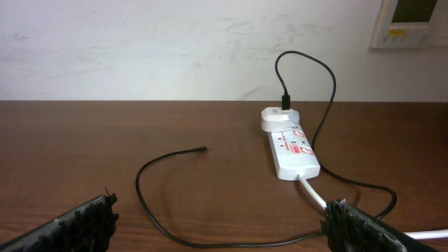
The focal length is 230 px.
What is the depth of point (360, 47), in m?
0.532
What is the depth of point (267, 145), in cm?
43.0
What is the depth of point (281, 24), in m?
0.523
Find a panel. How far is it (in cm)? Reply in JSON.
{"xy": [410, 20], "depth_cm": 48.8}
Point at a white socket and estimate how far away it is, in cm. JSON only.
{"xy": [290, 146], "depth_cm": 38.2}
